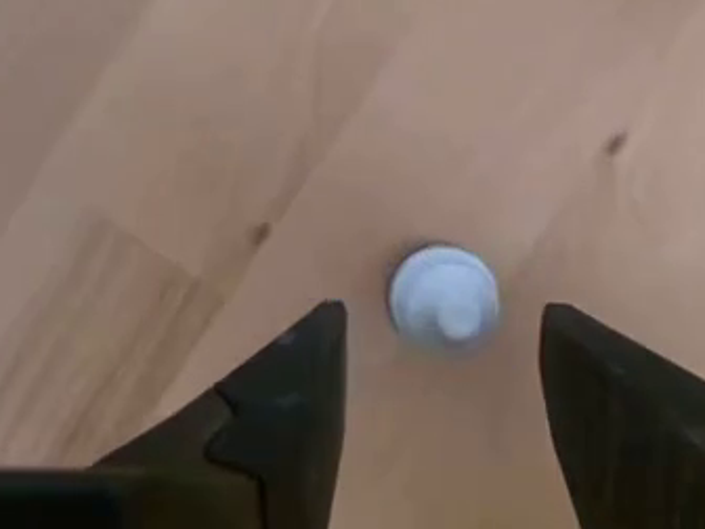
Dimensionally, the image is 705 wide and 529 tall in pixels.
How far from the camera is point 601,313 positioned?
0.449ft

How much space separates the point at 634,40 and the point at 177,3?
9.5 cm

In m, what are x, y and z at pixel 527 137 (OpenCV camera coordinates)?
(0.036, -0.026, 0.136)

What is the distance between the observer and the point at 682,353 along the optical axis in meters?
0.137

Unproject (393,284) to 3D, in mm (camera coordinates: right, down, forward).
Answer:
(8, 4, 131)

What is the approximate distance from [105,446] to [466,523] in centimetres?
7.6

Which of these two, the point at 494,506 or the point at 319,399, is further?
the point at 494,506

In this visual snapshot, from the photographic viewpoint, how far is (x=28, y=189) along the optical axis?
0.466ft

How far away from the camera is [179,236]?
142 mm

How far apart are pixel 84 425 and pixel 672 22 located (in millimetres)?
147

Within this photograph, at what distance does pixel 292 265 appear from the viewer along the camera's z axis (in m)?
0.141

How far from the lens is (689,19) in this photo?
13.3 centimetres

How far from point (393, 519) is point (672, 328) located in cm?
7.0

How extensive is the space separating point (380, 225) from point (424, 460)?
0.161ft

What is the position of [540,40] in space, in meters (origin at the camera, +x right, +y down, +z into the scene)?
(0.038, -0.046, 0.135)

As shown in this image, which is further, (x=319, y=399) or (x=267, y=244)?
(x=267, y=244)

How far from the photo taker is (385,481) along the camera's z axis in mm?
140

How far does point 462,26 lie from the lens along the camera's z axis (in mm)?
135

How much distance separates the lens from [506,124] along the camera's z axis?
0.136 metres
